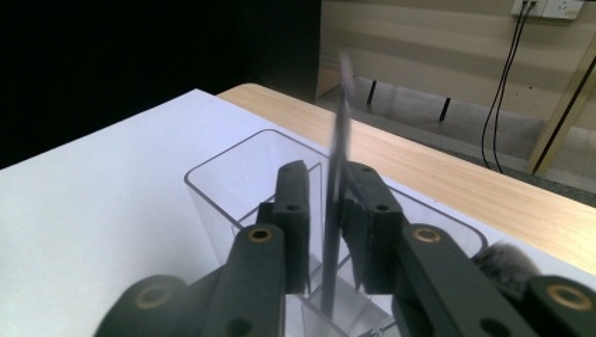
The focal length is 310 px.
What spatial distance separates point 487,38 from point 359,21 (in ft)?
1.713

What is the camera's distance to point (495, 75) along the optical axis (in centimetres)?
112.9

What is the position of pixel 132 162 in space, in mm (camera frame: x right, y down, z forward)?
(-184, -6, 340)

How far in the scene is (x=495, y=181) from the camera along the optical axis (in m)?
0.307

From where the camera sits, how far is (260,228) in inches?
2.79

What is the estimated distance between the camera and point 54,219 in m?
0.277

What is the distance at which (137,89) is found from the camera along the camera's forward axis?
2.389 feet

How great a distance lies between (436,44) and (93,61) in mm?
1164

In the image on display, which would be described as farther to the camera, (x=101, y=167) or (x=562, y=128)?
(x=562, y=128)

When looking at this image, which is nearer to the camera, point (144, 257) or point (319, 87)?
point (144, 257)

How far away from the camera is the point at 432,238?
0.220ft

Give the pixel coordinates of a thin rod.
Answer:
(340,141)

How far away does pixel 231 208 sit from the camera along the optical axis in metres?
0.176

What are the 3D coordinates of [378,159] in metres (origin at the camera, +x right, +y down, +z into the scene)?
(0.092, -0.010, 0.347)

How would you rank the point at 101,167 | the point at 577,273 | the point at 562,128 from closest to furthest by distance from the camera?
the point at 577,273 < the point at 101,167 < the point at 562,128

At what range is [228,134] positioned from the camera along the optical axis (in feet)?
1.219

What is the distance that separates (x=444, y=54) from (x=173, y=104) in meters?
1.134

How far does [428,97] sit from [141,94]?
1.589 m
